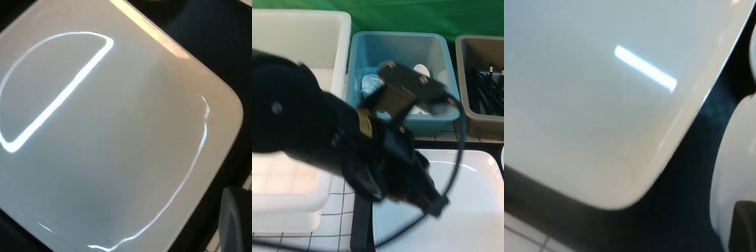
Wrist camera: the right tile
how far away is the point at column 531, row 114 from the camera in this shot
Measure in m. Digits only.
0.271
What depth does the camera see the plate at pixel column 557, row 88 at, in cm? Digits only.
27.4
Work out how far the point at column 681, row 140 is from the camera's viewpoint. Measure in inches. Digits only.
11.3
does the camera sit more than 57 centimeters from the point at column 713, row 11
No.
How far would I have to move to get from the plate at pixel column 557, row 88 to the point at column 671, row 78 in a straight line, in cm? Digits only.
9.2
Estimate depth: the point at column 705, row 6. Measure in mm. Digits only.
282
